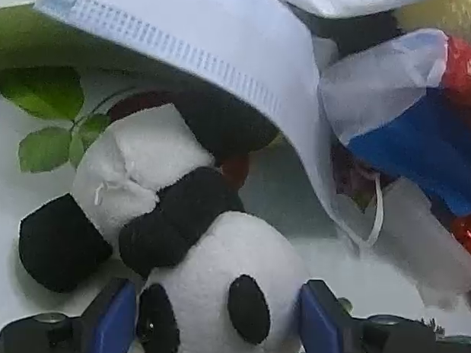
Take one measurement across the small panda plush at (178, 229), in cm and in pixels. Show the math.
Actual size ≈ 8.3 cm
Endpoints: (95, 142), (295, 351)
Size in the image = √((295 − 95)² + (351 − 142)²) = 289 px
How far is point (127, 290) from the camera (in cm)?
13.3
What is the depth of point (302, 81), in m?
0.224
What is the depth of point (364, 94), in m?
0.230
